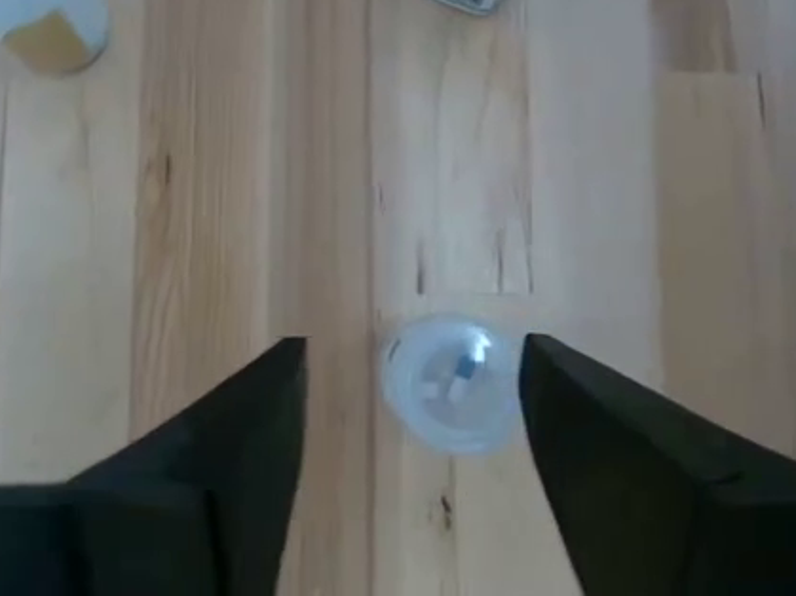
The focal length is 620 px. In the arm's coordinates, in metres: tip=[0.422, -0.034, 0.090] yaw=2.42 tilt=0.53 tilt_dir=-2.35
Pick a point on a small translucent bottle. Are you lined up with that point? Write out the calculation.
Small translucent bottle: at (451, 378)
Where the gripper would land: (379, 362)
Offset right in the image ≈ 0.023 m
Offset up in the image ≈ -0.005 m
Image right, in the arm's axes = (cos(yaw), sin(yaw)) = (cos(2.42), sin(2.42)) = (-0.751, 0.661)
Image up, in the arm's axes = (-sin(yaw), cos(yaw)) = (-0.661, -0.751)
Move = offset right * image right + offset up * image up = 0.023 * (-0.751, 0.661) + (-0.005) * (-0.661, -0.751) = (-0.014, 0.019) m
Goal = tip + move = (0.422, -0.034) + (-0.014, 0.019) = (0.408, -0.015) m
Length of the move = sqrt((-0.014)^2 + 0.019^2) = 0.024 m
Lined up (within 0.02 m)? 0.024 >= 0.02, so no
